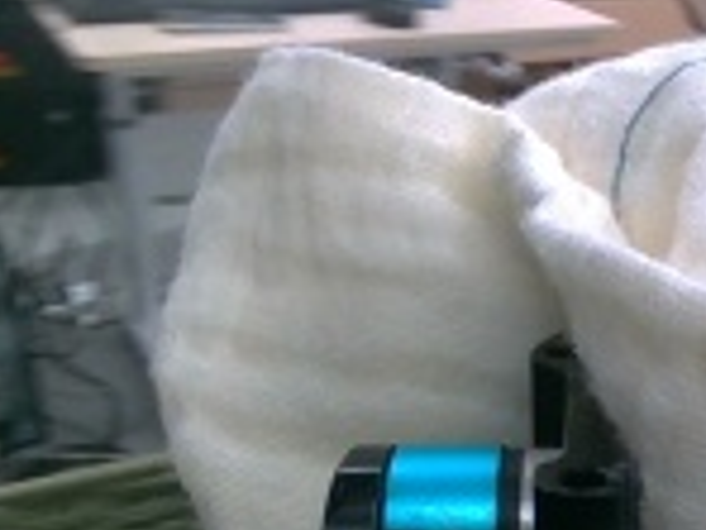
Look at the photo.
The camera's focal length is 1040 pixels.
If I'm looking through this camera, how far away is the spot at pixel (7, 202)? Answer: 264.1 cm
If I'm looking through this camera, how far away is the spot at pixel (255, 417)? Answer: 12.0 cm
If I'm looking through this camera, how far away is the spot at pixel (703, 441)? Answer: 7.4 cm
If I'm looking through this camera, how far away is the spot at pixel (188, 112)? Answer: 191.8 cm
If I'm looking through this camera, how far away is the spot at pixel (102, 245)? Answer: 242.7 cm
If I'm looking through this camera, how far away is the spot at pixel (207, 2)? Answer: 158.2 cm
